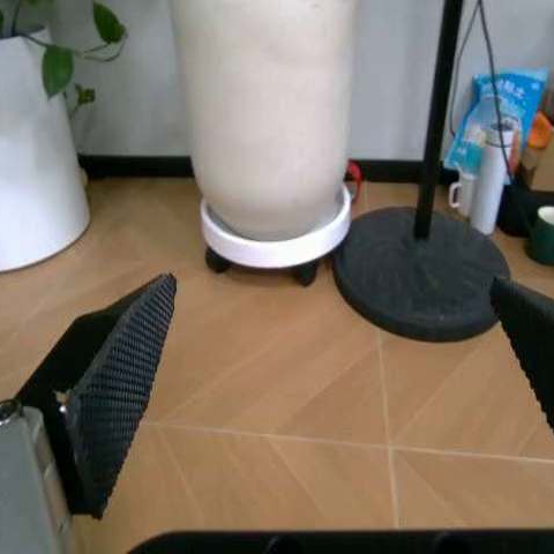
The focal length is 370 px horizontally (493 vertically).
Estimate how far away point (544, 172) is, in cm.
97.8
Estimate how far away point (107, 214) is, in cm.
123.4
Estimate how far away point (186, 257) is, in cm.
104.0
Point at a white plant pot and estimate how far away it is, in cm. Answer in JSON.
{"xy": [268, 109], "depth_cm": 73.0}
